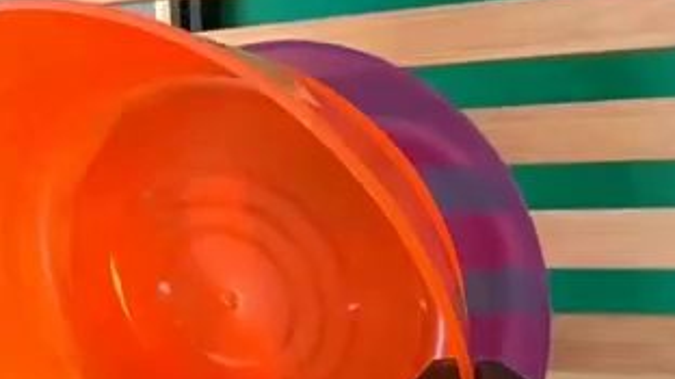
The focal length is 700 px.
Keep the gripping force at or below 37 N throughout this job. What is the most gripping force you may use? 37 N
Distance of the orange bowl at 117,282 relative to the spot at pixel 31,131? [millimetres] 36 mm.
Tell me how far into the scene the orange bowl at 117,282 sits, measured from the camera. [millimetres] 157 mm.
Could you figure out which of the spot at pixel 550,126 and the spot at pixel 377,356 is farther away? The spot at pixel 550,126.
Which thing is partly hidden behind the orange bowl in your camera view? the purple round dish
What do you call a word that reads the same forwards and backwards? a palindrome
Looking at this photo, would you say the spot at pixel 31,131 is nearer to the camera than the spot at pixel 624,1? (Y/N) Y.
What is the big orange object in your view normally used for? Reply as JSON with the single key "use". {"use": "holding food"}
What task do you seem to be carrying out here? I seem to be handling an orange bowl, perhaps picking it up or placing it.
